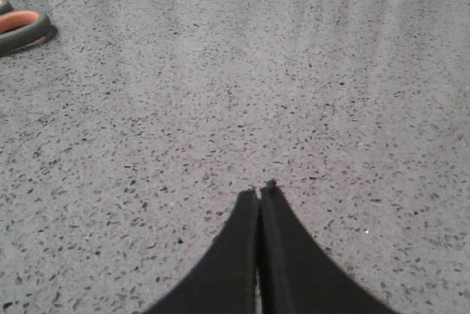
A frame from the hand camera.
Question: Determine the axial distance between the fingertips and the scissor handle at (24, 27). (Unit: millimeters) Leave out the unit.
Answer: 178

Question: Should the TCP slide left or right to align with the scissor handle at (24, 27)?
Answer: left

